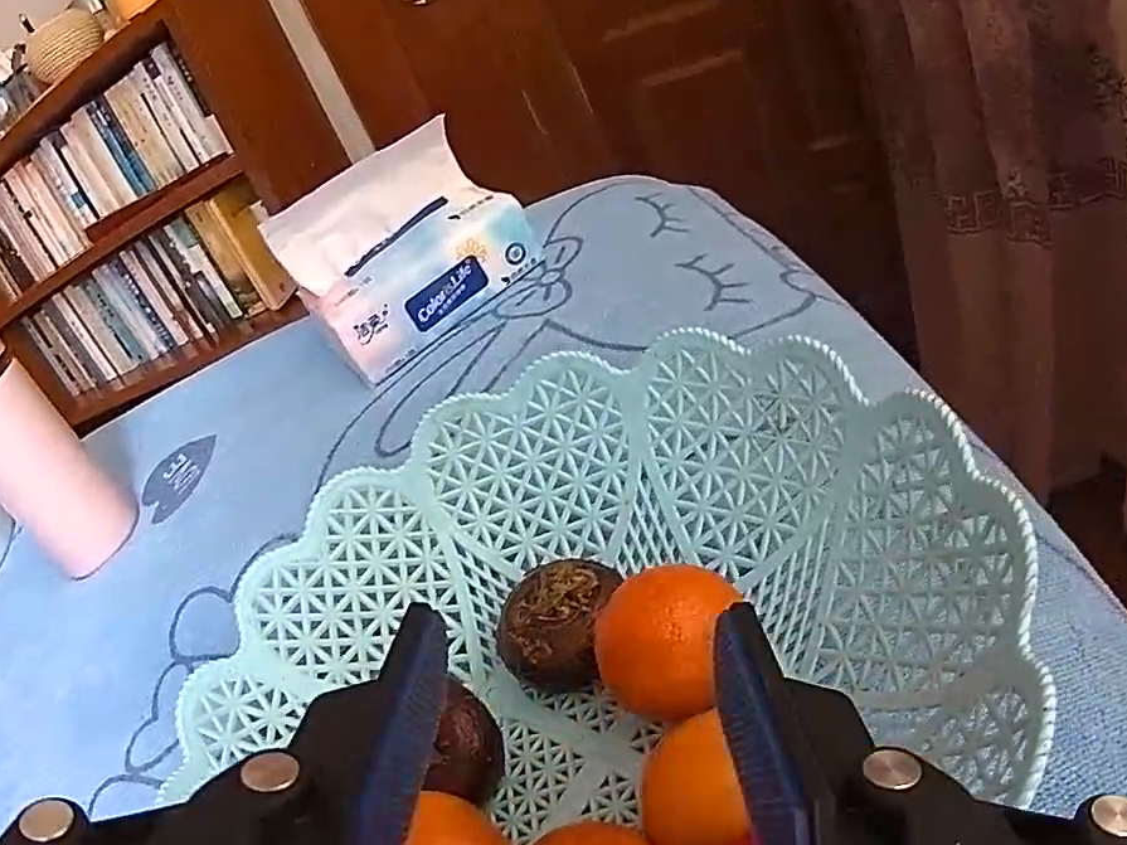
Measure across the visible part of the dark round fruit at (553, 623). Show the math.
Real span ~ 3.6 cm
Edges: (538, 685), (571, 559)
Span in the image = sqrt((571 - 538)**2 + (685 - 559)**2) = 130 px
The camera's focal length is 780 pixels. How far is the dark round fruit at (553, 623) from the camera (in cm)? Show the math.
Depth = focal length * real span / span in the image = 780 * 3.6 / 130 = 21.6 cm
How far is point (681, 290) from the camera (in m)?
0.36
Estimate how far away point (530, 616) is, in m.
0.21
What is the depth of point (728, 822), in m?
0.13
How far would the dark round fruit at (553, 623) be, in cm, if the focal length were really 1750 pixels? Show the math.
Depth = focal length * real span / span in the image = 1750 * 3.6 / 130 = 48.5 cm
